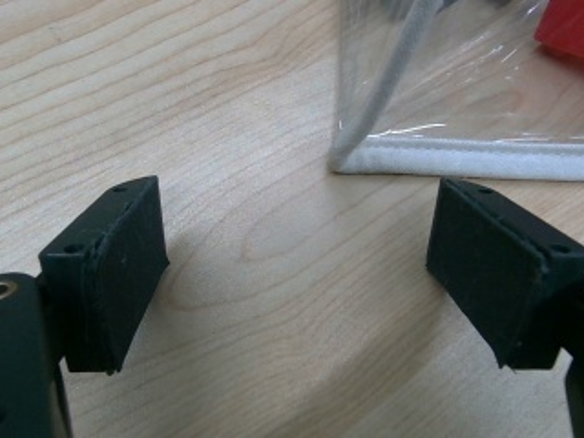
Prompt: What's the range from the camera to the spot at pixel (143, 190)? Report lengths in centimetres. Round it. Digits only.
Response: 8

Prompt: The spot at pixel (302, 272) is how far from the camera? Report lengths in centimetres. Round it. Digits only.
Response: 10

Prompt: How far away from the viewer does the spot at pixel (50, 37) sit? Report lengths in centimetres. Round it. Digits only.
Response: 13

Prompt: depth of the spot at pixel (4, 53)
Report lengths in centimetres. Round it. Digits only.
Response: 13

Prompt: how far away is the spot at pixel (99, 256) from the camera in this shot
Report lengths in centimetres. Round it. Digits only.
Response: 6

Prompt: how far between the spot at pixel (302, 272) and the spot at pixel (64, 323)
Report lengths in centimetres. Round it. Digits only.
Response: 6

